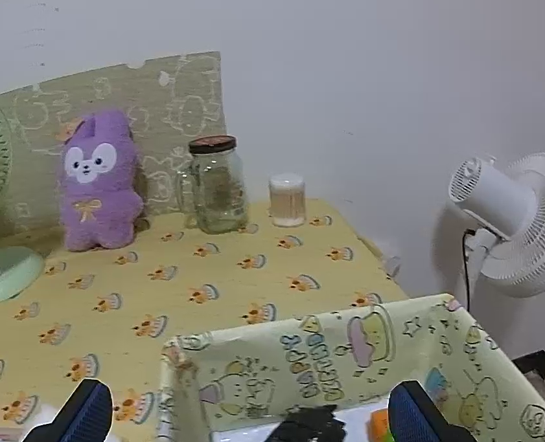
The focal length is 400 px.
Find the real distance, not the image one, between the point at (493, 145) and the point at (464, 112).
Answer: 11.3 centimeters.
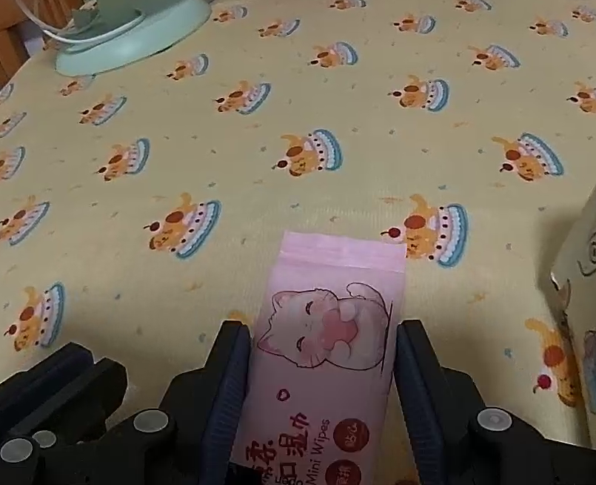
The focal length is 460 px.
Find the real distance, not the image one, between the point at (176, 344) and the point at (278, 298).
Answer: 6.9 centimeters.
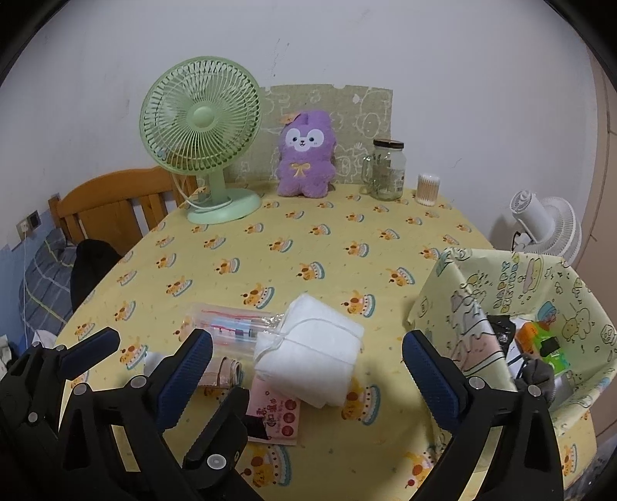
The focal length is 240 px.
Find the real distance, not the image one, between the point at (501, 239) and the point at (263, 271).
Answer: 85.1 centimeters.
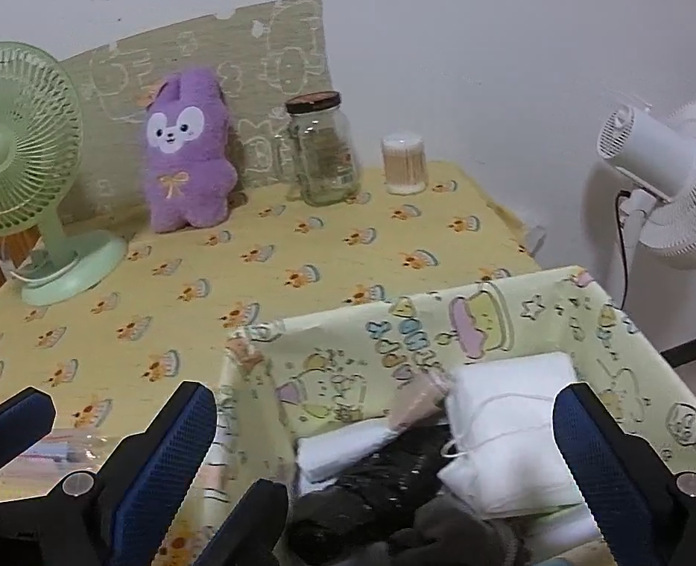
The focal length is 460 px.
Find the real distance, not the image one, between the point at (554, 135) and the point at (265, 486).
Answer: 74.8 centimeters.
